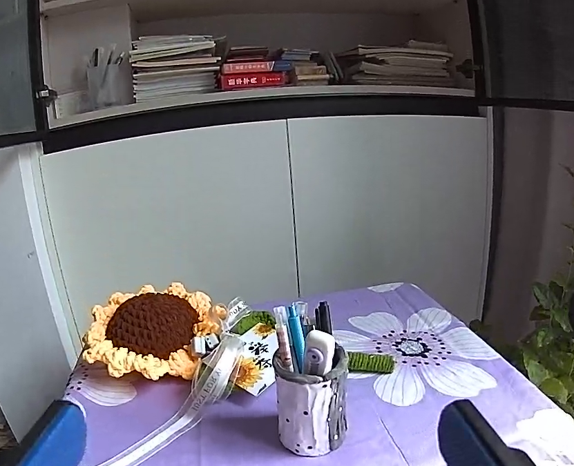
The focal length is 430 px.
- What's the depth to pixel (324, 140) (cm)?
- around 91.2 cm
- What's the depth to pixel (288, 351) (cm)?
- around 38.0 cm
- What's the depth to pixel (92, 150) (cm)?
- around 79.7 cm
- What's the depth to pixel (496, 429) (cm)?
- around 38.6 cm
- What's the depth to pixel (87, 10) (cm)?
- around 79.0 cm
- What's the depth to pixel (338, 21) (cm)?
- around 116.3 cm
